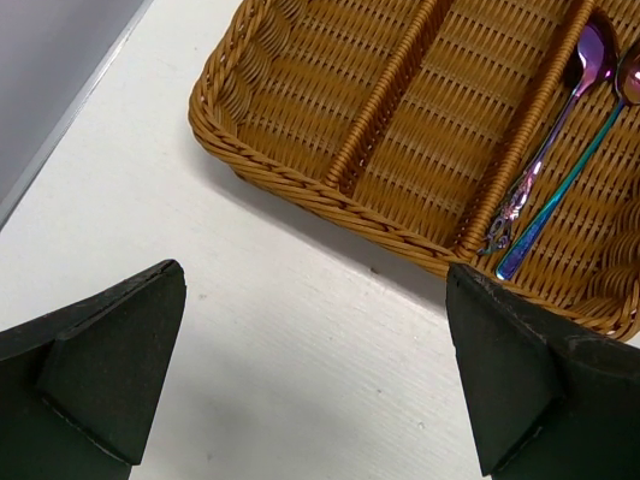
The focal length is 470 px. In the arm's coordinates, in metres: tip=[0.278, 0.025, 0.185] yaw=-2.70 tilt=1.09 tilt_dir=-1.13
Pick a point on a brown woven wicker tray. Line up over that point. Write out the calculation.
Brown woven wicker tray: pixel (378, 88)
Where the gripper would land: (323, 297)
Offset right in the picture ≈ 0.033 m
Offset up in the picture ≈ 0.119 m
Picture right, in the arm's axes = (cos(yaw), sin(yaw)) = (cos(-2.70), sin(-2.70)) = (-0.904, -0.427)
Picture up, in the arm's axes = (-sin(yaw), cos(yaw)) = (0.427, -0.904)
Move = offset right * picture right + offset up * picture up = 0.033 * (-0.904, -0.427) + 0.119 * (0.427, -0.904) = (0.021, -0.122) m
New position = tip + move = (0.278, 0.025) + (0.021, -0.122) = (0.299, -0.097) m
Distance to move = sqrt(0.021^2 + (-0.122)^2) = 0.124 m
Lined up already (within 0.02 m)? 0.124 >= 0.02, so no
